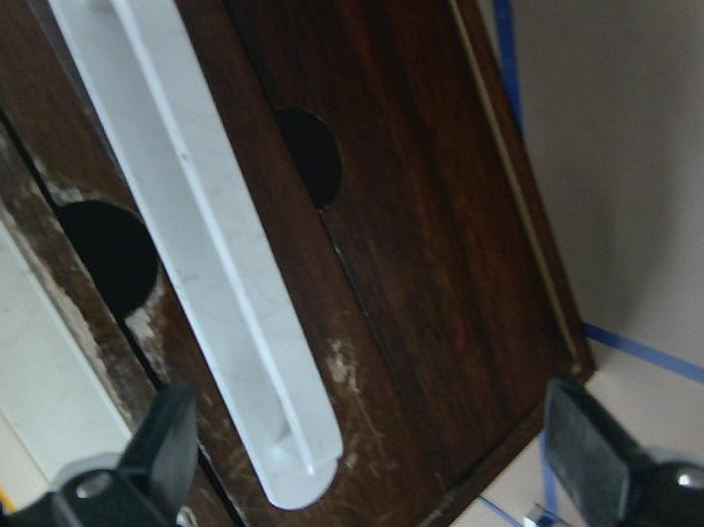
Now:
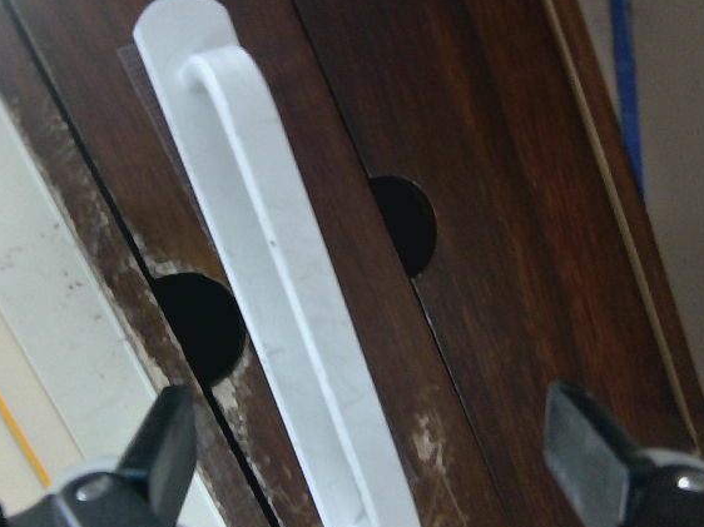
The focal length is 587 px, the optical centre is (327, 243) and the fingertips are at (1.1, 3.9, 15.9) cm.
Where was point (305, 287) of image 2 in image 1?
[218, 200]
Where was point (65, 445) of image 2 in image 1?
out of view
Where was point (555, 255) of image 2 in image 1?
[449, 189]
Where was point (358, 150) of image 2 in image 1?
[263, 82]
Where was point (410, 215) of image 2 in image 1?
[315, 148]
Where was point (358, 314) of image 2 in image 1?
[271, 235]
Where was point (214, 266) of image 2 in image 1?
[122, 193]
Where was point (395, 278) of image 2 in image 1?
[303, 208]
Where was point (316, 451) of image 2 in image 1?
[234, 375]
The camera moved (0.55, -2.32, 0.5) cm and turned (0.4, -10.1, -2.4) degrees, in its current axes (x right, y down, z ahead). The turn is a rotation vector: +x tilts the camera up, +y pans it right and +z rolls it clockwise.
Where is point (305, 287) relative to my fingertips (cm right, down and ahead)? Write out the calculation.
Match in image 1: (218, 200)
Lens distortion: small
Corrected for the turn = (218, 200) rotated by (-0.4, 10.1, 2.4) degrees = (324, 203)
Disparity in y = 203 - 287 = -84 px
Pixels from centre = 203 - 243 = -40 px
Depth = (focal length * move down - pixels from centre * move ahead) / disparity = (587 * (-2.32) - (-40) * 0.5) / (-84) = (-1361.84 - (-20)) / (-84) = -1341.84 / (-84) = 16.0 cm
Right of the camera = (x - centre x) * depth / focal length = (305 - 327) * 16.0 / 587 = -0.6 cm
Down from the camera = (y - centre y) * depth / focal length = (287 - 243) * 16.0 / 587 = 1.2 cm
Offset = (right, down, depth) - fingertips = (-0.6, 1.2, 16.0) - (1.1, 3.9, 15.9) = (-1.7, -2.7, 0.1) cm
Between the fingers? no
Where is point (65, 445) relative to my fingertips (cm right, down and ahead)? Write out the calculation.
Match in image 1: out of view, so can't triangulate
Depth by eye: about 17.7 cm
Right of the camera = (x - centre x) * depth / focal length = (65 - 327) * 17.7 / 587 = -7.9 cm
Down from the camera = (y - centre y) * depth / focal length = (445 - 243) * 17.7 / 587 = 6.1 cm
Offset = (right, down, depth) - fingertips = (-7.9, 6.1, 17.7) - (1.1, 3.9, 15.9) = (-9.0, 2.2, 1.8) cm
Between the fingers? no
